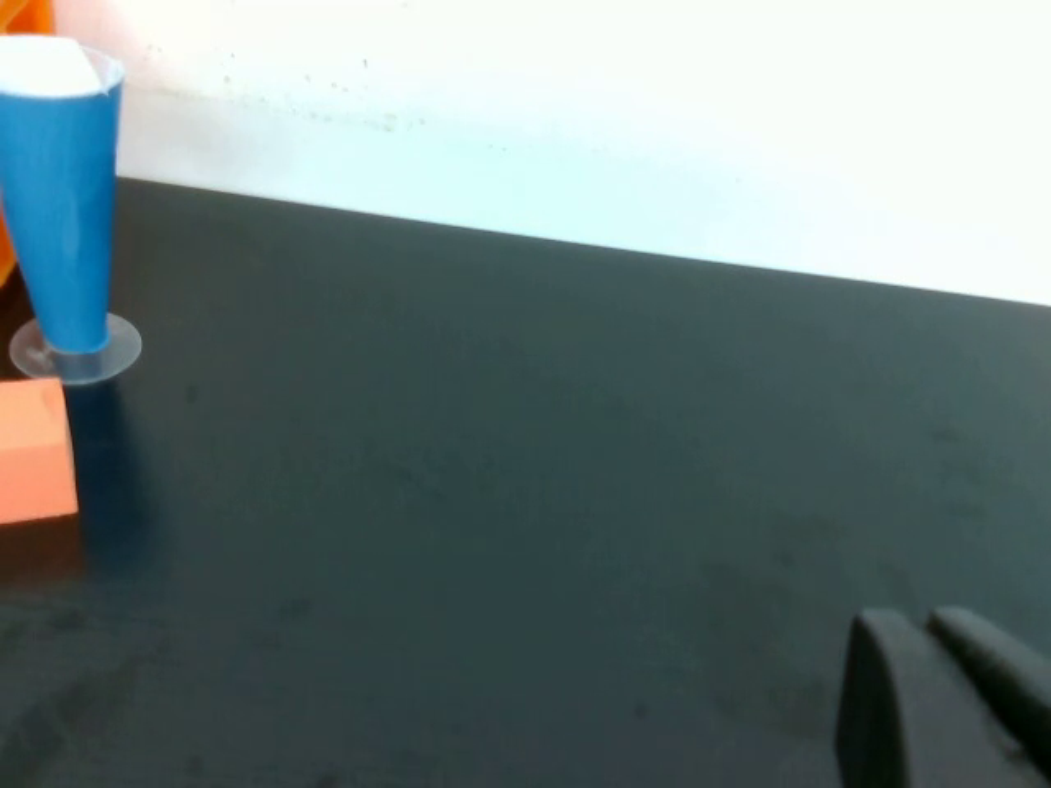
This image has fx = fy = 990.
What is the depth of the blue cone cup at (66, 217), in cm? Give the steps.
Actual span ≈ 14.1 cm
Edges: (56, 38), (77, 381)
Span in the image = √((77 − 56)² + (381 − 38)²) = 344 px
Distance from the camera = focal length × actual span / span in the image = 990 × 14.1 / 344 = 40.6 cm
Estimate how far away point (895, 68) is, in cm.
54.2
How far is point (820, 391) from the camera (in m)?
0.532
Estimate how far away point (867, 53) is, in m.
0.536
